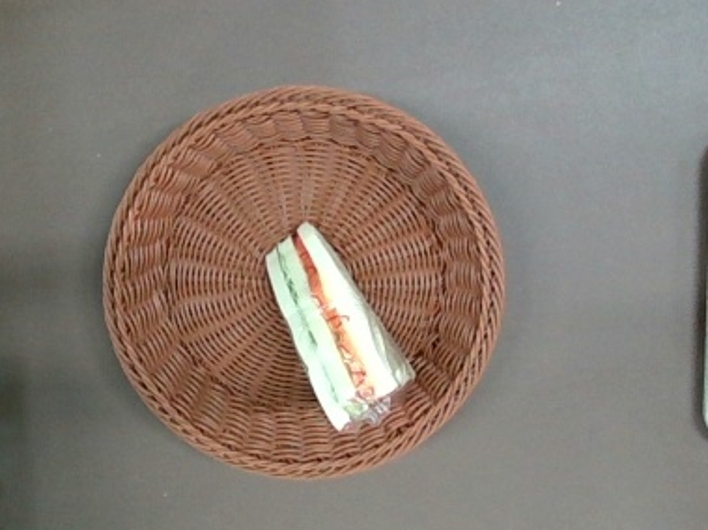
camera range to the spot at <471, 508>: 0.62 metres.
excess range of the spot at <370, 506> relative to the spot at <320, 277>: 0.10 metres.
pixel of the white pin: Not in view.
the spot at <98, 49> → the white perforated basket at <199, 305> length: Not in view.
the basket at <184, 221> to the spot at <101, 355> straight line: 0.14 metres.
